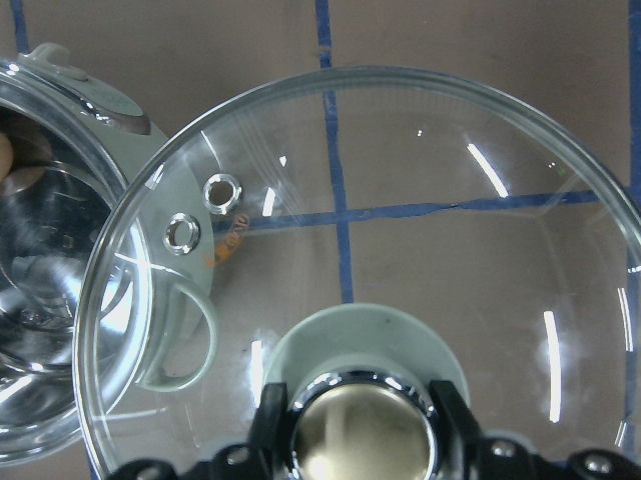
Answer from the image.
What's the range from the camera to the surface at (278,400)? 14.3 centimeters
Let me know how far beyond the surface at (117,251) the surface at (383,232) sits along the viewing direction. 16.9 centimeters
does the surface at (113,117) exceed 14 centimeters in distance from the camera yes
